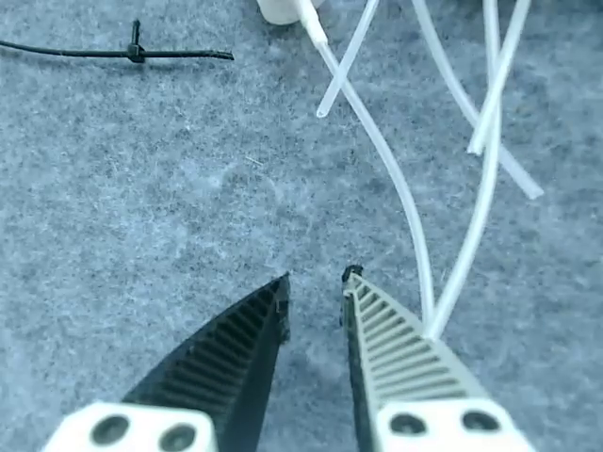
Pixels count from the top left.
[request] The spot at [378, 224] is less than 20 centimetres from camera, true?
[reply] Yes
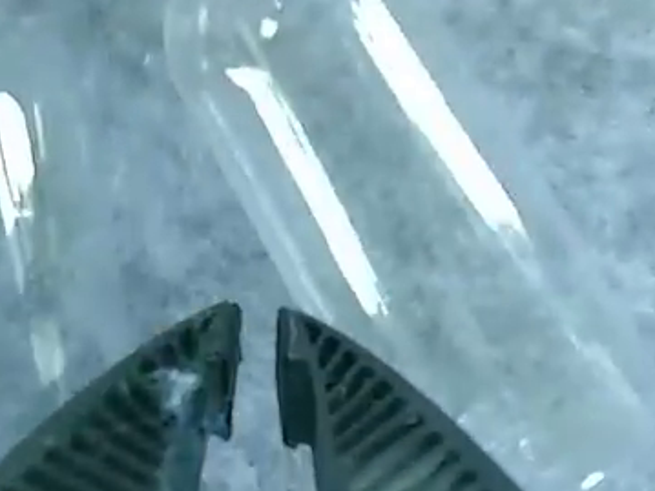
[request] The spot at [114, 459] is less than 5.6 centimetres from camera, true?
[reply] No
